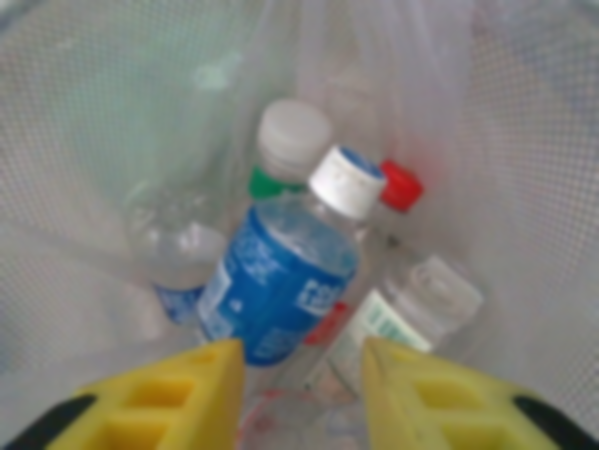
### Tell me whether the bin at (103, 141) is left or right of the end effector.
Left

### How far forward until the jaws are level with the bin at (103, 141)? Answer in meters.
0.111 m

